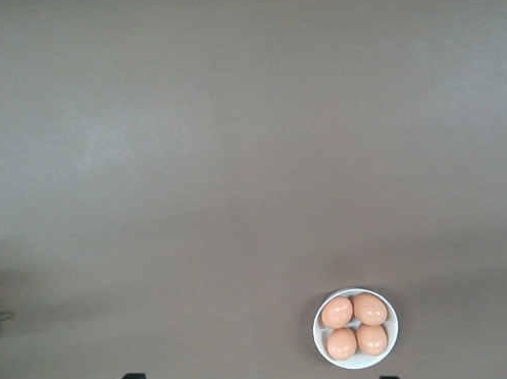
**Question:** If you measured both the orange-brown egg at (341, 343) and the white bowl at (361, 361), which would turn out narrower?
**Answer:** the orange-brown egg

**Question:** left or right: which way must the orange-brown egg shift to be centred horizontally in the frame?
**Answer:** left

**Question:** the move from the orange-brown egg at (341, 343) to the white bowl at (361, 361) in camera left/right, up/down, forward/back? In inches, please.
**Answer:** 1.2 inches to the right, 1.1 inches down, 0.6 inches forward

